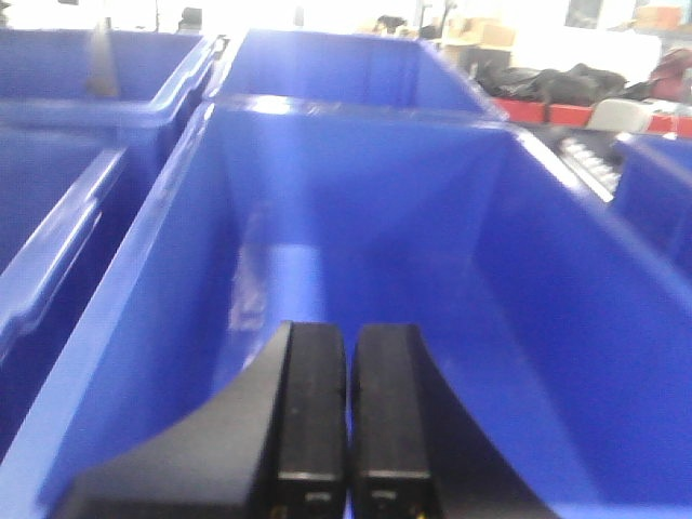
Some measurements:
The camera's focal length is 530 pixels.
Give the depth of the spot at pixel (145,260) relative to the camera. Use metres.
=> The distance between the lens and the spot at pixel (145,260) is 0.309 metres.
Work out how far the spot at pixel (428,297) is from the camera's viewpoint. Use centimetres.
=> From the viewpoint of this photo, the spot at pixel (428,297) is 57.7 centimetres away.
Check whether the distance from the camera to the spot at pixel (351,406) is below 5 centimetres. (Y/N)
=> N.
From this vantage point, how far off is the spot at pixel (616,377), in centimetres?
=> The spot at pixel (616,377) lies at roughly 37.6 centimetres from the camera.
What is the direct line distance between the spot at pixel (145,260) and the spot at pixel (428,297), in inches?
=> The spot at pixel (145,260) and the spot at pixel (428,297) are 13.6 inches apart.
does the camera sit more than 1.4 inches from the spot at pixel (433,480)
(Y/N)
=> Y.
